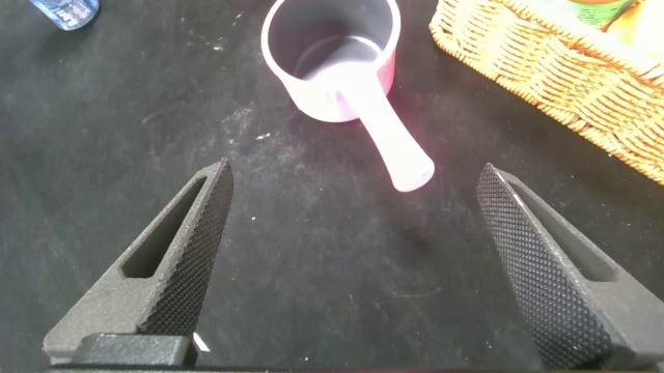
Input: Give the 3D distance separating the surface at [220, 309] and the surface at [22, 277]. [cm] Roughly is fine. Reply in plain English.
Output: roughly 17cm
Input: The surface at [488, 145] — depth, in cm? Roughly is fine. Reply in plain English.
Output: Looks like 22cm.
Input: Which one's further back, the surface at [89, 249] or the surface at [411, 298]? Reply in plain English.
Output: The surface at [89, 249] is further away.
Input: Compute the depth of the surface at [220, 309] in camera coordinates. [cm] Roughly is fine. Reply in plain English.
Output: Its depth is about 22cm.
